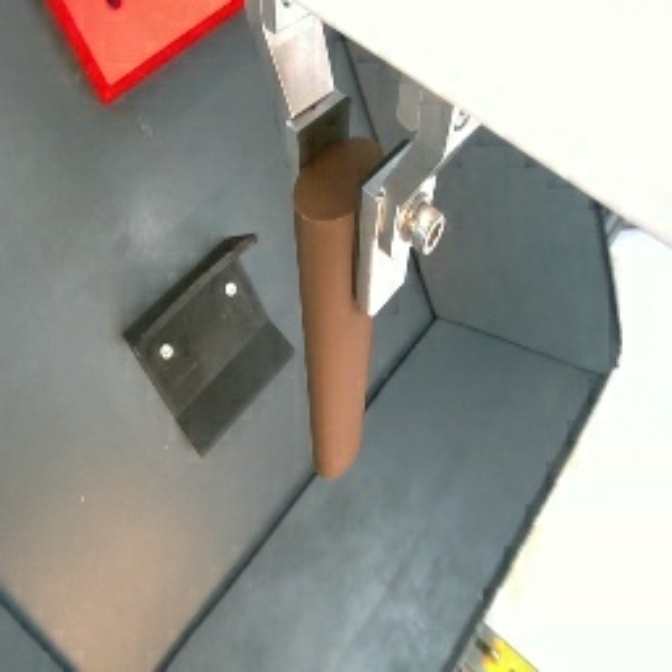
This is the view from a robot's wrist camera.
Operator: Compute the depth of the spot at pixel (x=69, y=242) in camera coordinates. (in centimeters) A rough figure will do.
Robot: 34
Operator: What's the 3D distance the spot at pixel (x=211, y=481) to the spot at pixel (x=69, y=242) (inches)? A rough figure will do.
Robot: 8
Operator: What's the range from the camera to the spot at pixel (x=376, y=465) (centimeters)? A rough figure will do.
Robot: 49
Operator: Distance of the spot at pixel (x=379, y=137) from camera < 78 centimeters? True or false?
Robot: true
